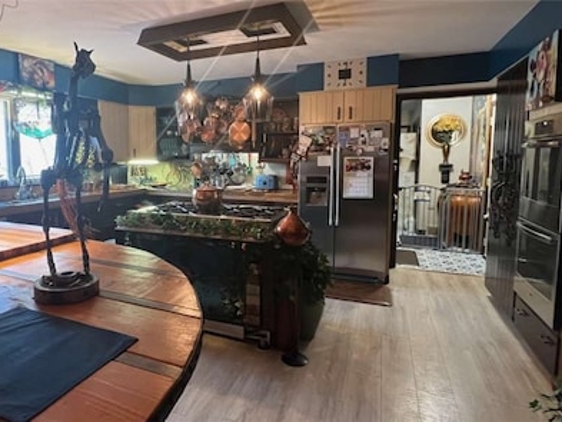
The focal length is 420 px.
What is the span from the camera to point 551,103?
2.17 metres

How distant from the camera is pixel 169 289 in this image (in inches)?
48.0

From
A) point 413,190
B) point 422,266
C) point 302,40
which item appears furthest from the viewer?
point 413,190

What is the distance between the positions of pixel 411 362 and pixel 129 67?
3.84m

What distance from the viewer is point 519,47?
3.38 m

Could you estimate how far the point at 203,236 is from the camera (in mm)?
2843

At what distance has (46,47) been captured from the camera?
325 centimetres

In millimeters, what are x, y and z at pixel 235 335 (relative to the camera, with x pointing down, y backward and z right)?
(856, -2888, -323)

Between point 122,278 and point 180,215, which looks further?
point 180,215

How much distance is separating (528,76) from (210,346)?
106 inches

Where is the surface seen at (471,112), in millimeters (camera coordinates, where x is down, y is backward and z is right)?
(-1499, -6900, 2832)

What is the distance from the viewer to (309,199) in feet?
15.1

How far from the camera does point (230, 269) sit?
2837mm

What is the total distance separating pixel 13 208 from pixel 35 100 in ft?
5.16

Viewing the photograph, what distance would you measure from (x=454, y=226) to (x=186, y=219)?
4.39 m

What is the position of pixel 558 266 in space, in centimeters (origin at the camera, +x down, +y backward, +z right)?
(28, -232, 135)

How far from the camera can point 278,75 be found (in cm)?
501

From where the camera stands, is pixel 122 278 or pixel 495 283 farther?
pixel 495 283

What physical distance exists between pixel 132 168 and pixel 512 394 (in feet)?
15.4

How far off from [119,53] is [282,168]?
2.35 m

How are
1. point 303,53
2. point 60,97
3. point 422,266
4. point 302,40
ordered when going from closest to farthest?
point 60,97 → point 302,40 → point 303,53 → point 422,266

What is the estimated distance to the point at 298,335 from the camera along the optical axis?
9.11 ft

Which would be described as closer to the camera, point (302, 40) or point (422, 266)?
point (302, 40)
